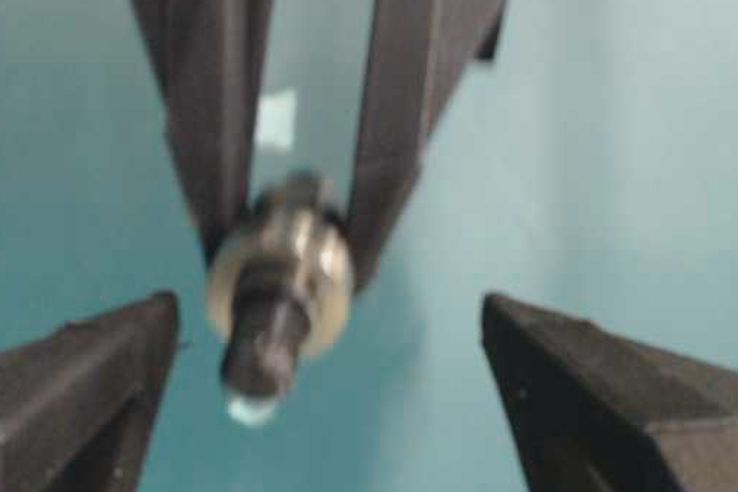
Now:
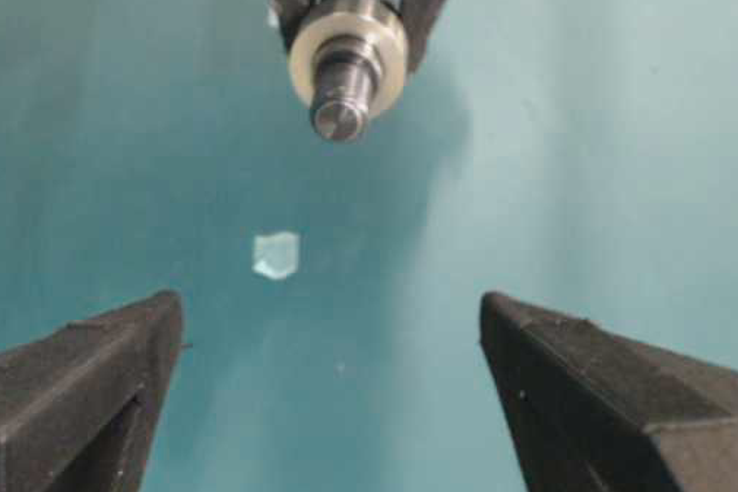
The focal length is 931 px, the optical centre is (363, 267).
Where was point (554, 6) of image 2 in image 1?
[538, 114]
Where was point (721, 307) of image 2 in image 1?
hidden
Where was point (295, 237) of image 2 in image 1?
hidden
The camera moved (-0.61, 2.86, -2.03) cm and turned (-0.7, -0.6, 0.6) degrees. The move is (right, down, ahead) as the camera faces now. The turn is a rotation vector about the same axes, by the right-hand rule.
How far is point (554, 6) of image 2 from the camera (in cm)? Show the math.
Same point in image 1: (538, 114)
Lens distortion: small
Without the rotation = (538, 114) rotated by (0.7, 0.6, -0.6) degrees = (547, 100)
Disparity in y = 100 − 6 = 94 px
Pixels from centre = 100 − 267 = -167 px
Depth = (focal length × move down − pixels from centre × move ahead) / disparity = (931 × 2.86 − (-167) × (-2.03)) / 94 = (2662.66 − 339.01) / 94 = 2323.65 / 94 = 24.7 cm
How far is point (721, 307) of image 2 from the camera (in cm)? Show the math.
Same point in image 1: hidden, so can't triangulate
Depth by eye ≈ 22.3 cm
